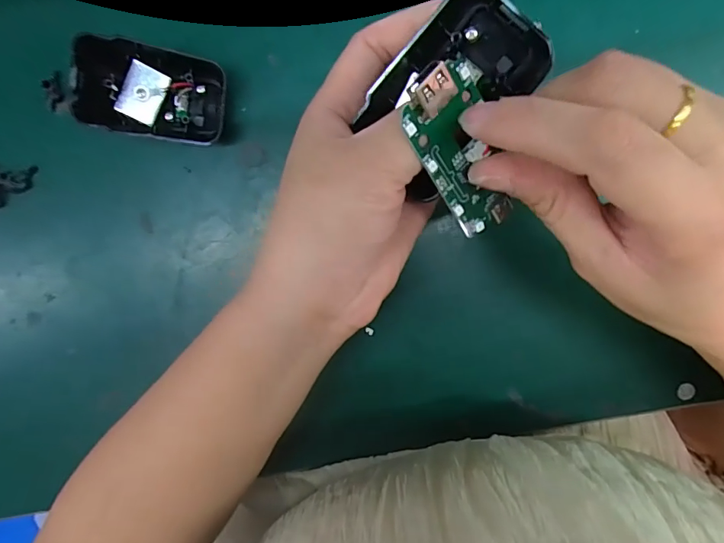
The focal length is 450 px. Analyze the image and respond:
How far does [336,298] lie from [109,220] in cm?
18.0

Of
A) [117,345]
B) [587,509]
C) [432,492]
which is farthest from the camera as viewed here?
[117,345]

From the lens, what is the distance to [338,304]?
16.5 centimetres

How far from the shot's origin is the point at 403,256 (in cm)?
18.2

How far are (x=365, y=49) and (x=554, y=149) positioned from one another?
0.094m

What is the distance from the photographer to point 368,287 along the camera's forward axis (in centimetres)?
17.0

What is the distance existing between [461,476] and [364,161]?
133 millimetres

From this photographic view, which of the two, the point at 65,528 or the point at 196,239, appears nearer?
the point at 65,528

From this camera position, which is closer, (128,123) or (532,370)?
(128,123)

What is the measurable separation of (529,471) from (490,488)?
0.057 feet

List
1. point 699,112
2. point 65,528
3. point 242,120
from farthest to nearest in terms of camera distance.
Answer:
point 242,120 > point 65,528 > point 699,112

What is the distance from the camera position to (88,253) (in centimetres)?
27.2

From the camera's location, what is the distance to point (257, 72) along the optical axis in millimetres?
250

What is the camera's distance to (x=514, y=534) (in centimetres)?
15.5

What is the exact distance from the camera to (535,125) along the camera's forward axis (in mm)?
125

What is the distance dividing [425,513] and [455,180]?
0.409 feet

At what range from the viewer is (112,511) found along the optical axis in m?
0.205

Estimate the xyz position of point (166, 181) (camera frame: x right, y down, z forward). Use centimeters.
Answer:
(-11.4, -5.2, 26.5)

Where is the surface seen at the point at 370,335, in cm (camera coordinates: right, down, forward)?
(0.5, 3.8, 26.8)

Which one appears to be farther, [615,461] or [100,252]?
[100,252]

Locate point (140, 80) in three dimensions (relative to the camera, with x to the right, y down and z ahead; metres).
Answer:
(-0.114, -0.099, 0.235)

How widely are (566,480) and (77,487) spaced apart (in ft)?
0.711

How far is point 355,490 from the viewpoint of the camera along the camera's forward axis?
0.673ft
